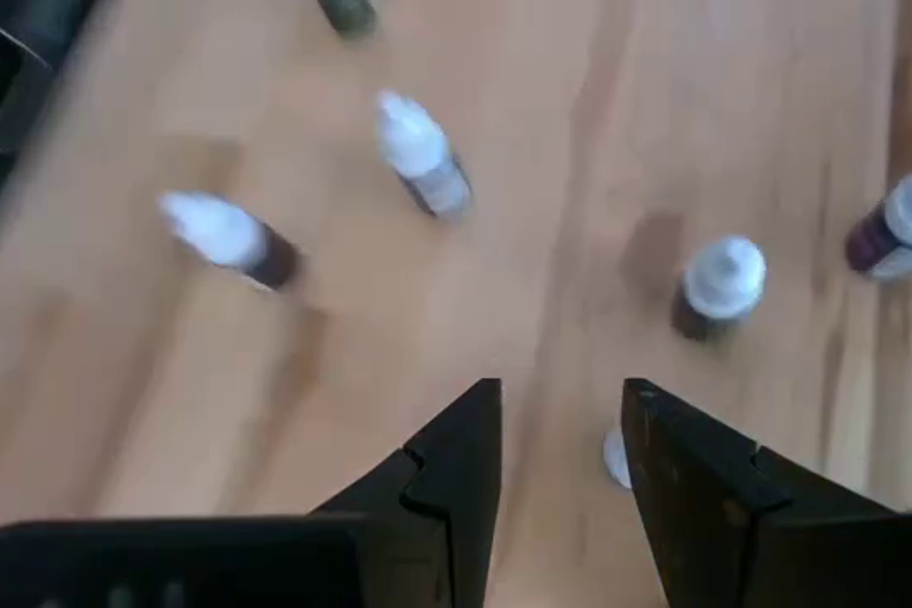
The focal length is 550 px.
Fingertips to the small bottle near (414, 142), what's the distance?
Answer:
8.8 centimeters
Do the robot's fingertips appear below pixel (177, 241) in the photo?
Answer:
yes
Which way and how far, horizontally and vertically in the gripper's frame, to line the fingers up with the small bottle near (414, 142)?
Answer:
3.9 centimeters to the left / 4.5 centimeters up
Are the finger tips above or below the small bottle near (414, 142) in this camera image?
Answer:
below
